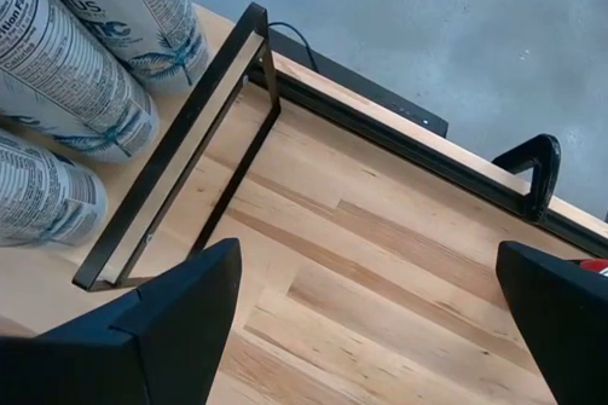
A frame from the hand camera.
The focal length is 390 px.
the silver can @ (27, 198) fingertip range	17.1 cm.
